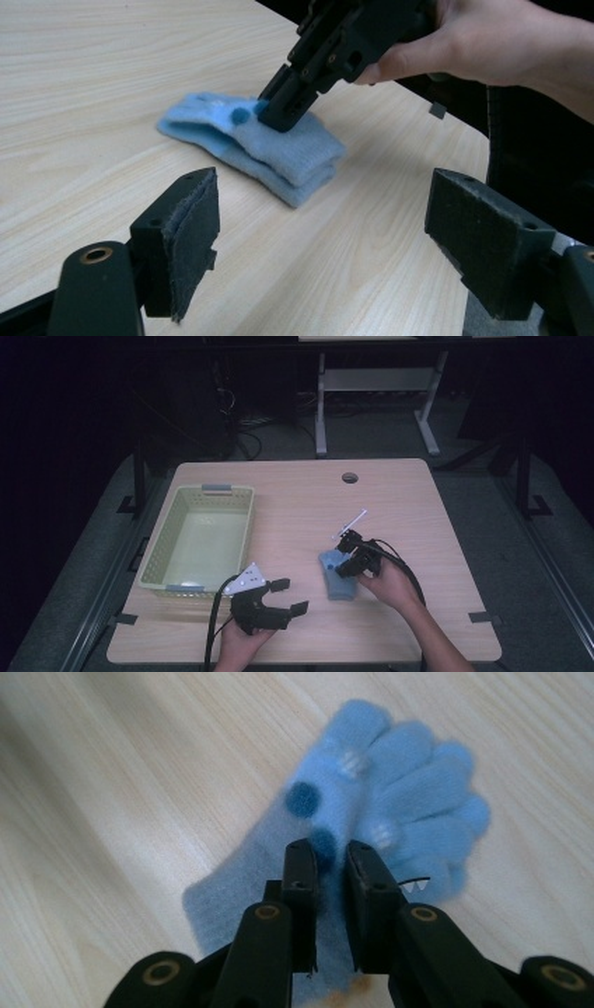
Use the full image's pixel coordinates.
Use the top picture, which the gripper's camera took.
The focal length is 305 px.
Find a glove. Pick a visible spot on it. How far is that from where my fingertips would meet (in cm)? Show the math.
Where the fingertips would meet: at (322, 188), depth ≈ 11.4 cm
Glove: at (294, 164), depth ≈ 19.7 cm
Forward = object depth − fingertip depth = 19.7 − 11.4 = 8.3 cm
Right of the fingertips ≈ -1.1 cm
Down from the fingertips ≈ -1.0 cm
Total distance = √(forward² + right² + down²) = √(8.3² + (-1.1)² + (-1.0)²) = 8.4 cm
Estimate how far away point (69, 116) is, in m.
0.205
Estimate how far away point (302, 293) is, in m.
0.168
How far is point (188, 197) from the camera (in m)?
0.078
